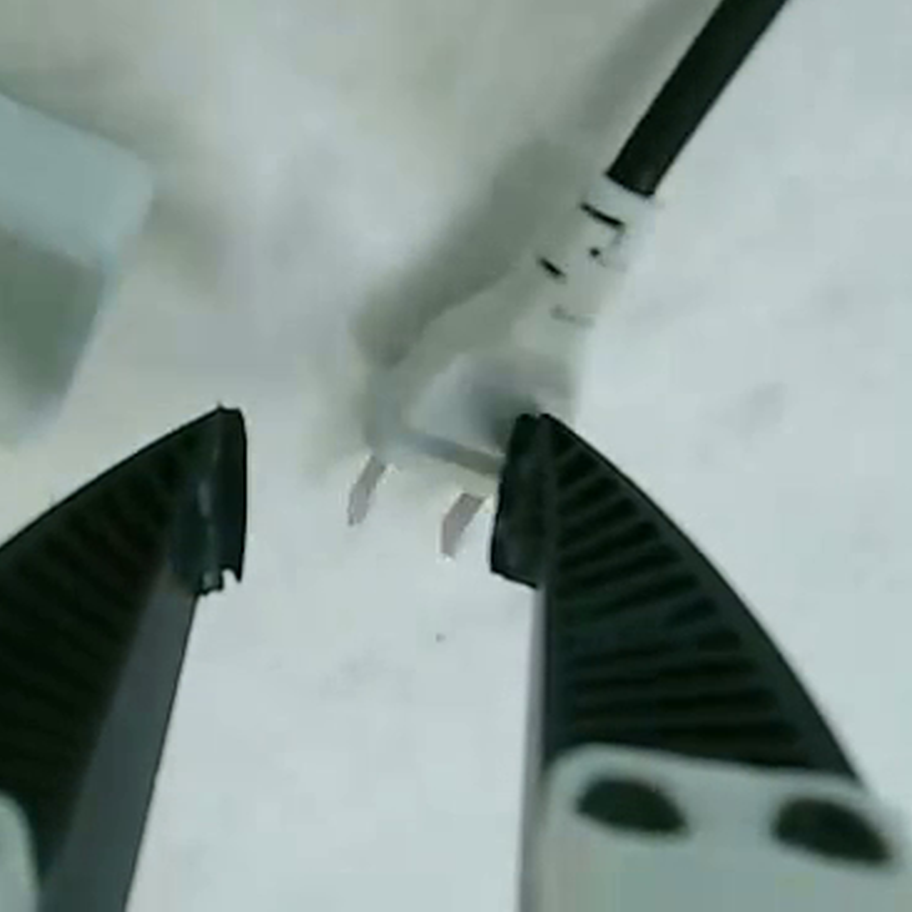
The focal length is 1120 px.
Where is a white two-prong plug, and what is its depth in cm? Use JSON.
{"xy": [499, 357], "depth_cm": 12.8}
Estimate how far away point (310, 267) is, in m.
0.126
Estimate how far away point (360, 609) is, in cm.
15.5
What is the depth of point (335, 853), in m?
0.187
